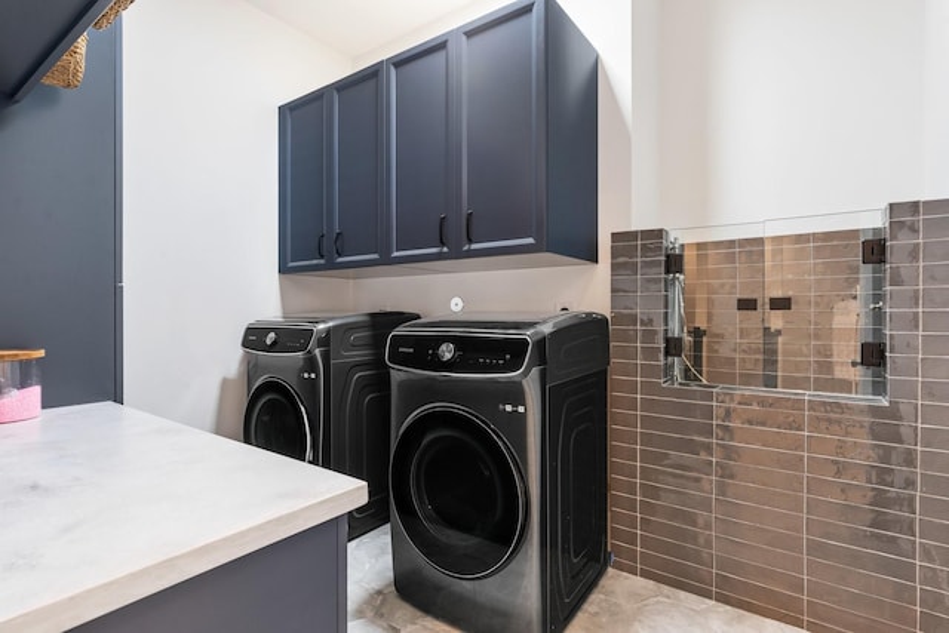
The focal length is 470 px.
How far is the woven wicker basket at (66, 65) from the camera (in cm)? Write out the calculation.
Endpoints: (86, 34), (42, 83)
Physical span ≈ 18.7 cm
Apparent span = √((86 - 42)² + (83 - 34)²) = 66 px
Distance from the camera = focal length × physical span / apparent span = 470 × 18.7 / 66 = 133.2 cm
